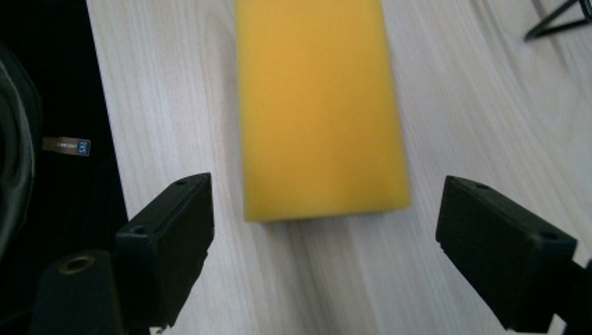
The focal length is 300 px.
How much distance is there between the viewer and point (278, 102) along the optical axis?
13.3cm

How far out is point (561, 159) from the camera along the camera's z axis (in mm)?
162

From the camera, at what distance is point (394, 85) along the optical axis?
17.0 cm

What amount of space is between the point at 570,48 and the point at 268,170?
0.187 metres

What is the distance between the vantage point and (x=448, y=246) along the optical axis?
3.51 inches

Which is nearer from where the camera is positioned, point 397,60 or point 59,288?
point 59,288

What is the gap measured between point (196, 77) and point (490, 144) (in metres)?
0.167

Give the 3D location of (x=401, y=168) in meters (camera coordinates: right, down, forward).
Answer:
(0.047, 0.000, 0.135)

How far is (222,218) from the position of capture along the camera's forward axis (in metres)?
0.157

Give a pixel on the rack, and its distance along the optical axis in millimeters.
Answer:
(557, 21), 175 millimeters

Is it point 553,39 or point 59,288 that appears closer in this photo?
point 59,288

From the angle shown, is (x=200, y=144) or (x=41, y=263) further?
(x=41, y=263)

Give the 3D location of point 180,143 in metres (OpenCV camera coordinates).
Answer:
(-0.062, -0.013, 0.164)

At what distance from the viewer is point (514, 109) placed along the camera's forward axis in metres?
0.167

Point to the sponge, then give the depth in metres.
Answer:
[317, 105], 0.133 metres

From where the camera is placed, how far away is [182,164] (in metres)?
0.162

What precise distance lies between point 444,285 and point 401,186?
0.201ft

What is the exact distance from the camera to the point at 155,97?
16.9cm

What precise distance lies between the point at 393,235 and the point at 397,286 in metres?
0.025
